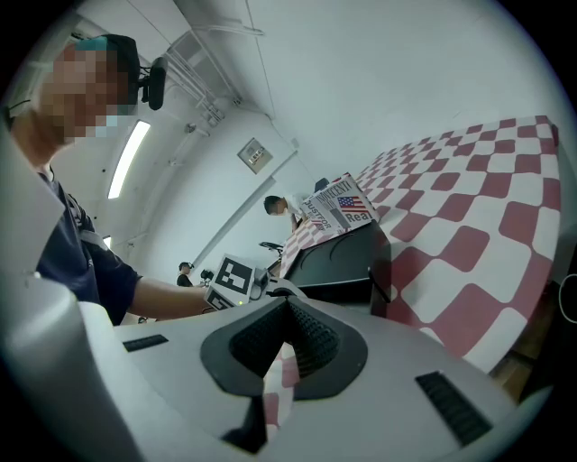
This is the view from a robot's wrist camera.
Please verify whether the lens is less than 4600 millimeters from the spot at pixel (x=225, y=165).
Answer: yes
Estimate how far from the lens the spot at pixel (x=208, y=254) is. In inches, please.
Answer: 114.4 inches.
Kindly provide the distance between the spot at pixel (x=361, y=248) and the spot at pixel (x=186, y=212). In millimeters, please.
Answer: Around 3423 millimeters, point to point.
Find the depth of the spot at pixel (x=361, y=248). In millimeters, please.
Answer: Depth: 240 millimeters.
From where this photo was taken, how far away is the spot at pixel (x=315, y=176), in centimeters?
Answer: The spot at pixel (x=315, y=176) sits about 251.8 centimeters away.
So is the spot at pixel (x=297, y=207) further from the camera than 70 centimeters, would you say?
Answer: yes
